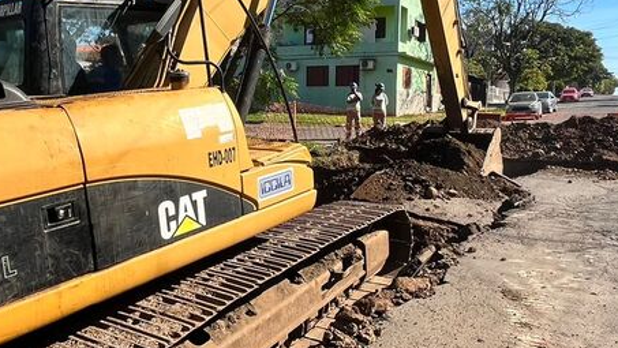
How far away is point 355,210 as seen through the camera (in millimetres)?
5690

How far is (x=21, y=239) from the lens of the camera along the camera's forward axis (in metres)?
2.50

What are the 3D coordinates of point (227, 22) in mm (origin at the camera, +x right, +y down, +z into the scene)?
(-556, -1033, 4329)

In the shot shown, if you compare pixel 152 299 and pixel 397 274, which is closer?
pixel 152 299

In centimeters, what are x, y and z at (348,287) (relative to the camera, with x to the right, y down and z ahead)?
(31, 89, 517)

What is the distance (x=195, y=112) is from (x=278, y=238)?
1453 mm

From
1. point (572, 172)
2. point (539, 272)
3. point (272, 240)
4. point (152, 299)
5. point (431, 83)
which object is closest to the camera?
point (152, 299)

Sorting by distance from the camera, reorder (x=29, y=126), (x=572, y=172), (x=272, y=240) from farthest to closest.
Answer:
(x=572, y=172), (x=272, y=240), (x=29, y=126)

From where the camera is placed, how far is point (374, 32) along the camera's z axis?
1325 inches

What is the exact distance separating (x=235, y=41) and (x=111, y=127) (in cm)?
178

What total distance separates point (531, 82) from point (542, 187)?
153 feet

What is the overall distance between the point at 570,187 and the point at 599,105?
4709 centimetres

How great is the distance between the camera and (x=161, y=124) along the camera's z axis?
10.3ft

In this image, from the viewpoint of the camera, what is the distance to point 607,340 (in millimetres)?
4358

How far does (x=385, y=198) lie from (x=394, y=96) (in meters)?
26.7

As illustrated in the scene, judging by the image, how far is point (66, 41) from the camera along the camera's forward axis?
3769 mm

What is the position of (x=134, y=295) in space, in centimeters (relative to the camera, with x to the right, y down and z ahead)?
(-96, 66, 359)

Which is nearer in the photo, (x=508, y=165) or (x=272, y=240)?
(x=272, y=240)

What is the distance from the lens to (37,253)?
257 centimetres

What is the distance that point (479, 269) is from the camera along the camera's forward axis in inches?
232

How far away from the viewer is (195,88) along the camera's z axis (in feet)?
12.0

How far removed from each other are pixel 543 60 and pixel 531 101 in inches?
1248

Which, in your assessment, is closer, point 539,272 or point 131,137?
point 131,137
